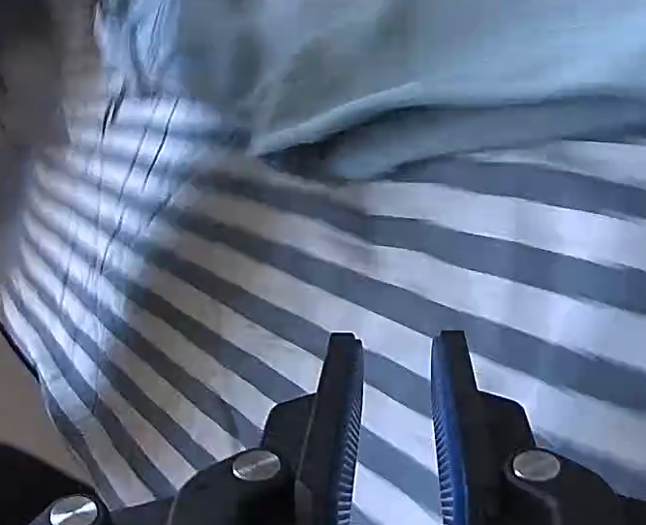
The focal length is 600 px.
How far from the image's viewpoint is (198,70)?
0.273 metres

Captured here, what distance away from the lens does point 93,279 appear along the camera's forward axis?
0.340 meters

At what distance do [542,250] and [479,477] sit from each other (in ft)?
0.280

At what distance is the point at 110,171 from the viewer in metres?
0.367

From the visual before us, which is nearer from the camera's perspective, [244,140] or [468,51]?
[468,51]

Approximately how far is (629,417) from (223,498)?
95mm

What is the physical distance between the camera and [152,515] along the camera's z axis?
0.079 meters

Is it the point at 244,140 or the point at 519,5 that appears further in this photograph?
the point at 244,140

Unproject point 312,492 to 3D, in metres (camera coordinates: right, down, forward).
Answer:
(-0.002, 0.033, 0.081)

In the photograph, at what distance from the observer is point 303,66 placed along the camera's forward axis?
21.7 centimetres

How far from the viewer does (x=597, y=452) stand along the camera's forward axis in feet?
0.410

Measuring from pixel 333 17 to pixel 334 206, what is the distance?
0.071 metres

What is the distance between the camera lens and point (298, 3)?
0.226 m

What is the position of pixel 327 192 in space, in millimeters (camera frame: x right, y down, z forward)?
(2, -25, 214)

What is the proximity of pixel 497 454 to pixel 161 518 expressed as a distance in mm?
50

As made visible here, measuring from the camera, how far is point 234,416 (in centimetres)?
21.7

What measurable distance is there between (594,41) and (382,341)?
10.6 cm

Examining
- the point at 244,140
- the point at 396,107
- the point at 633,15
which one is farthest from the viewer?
the point at 244,140

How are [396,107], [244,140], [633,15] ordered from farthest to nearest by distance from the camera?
[244,140] > [396,107] > [633,15]

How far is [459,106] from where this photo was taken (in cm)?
17.2

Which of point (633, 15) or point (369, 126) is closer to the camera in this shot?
point (633, 15)

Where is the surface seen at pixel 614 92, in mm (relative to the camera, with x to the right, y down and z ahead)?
(73, -42, 134)

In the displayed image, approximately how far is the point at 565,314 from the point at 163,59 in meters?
0.242
